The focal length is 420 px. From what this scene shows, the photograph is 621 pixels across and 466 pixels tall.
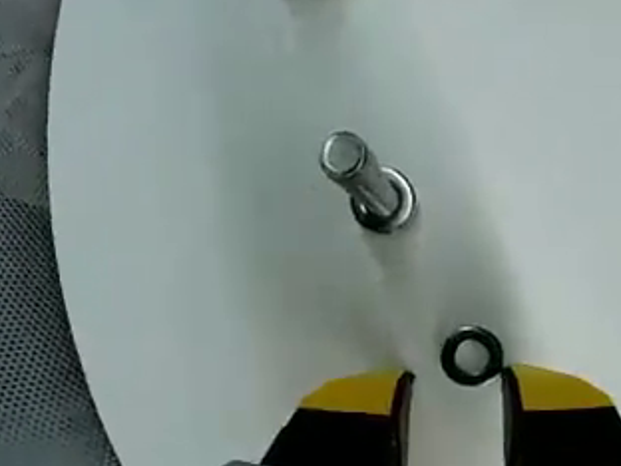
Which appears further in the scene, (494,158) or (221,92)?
(221,92)

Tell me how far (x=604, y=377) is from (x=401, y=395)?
76 mm

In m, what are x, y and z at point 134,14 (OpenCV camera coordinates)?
(-0.098, -0.104, 0.182)

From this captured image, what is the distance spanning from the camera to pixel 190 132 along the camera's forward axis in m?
0.161

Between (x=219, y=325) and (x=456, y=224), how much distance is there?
0.299 feet

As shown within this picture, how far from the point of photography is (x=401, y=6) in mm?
141

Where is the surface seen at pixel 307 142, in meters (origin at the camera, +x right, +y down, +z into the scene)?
(-0.002, -0.031, 0.146)

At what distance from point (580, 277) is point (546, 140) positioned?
0.159 ft

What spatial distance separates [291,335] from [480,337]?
62 mm

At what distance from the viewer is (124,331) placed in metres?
0.163

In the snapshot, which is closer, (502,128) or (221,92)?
(502,128)

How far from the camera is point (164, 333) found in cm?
15.7

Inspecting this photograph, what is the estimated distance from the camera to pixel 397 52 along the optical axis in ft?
0.459

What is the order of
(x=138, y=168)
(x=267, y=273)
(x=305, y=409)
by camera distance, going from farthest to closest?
(x=138, y=168) > (x=267, y=273) > (x=305, y=409)

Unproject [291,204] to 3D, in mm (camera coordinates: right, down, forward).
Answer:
(-7, -10, 145)

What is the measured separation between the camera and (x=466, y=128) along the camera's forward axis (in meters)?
0.130

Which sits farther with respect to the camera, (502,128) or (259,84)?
(259,84)

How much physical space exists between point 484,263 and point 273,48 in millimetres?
113

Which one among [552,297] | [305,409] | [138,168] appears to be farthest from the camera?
[138,168]

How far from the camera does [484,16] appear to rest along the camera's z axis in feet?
0.431

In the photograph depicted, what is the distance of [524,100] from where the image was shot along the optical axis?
12.5cm

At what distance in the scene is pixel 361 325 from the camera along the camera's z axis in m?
0.135

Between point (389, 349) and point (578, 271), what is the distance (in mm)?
67
